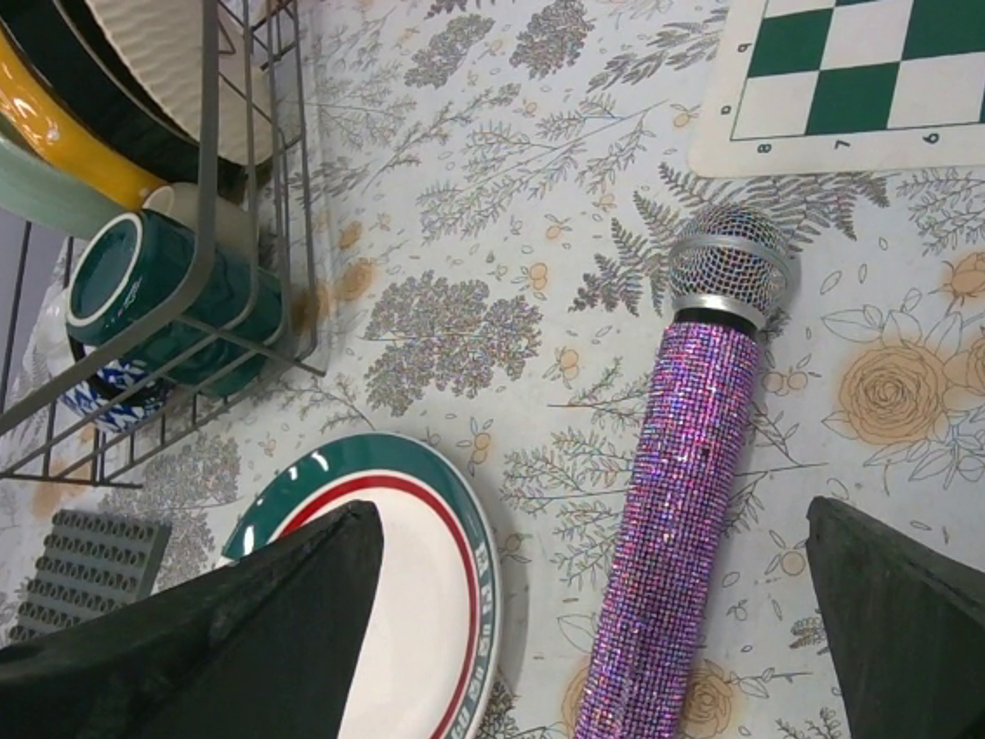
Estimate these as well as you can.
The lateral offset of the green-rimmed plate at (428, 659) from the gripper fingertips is 3.1 inches to the left.
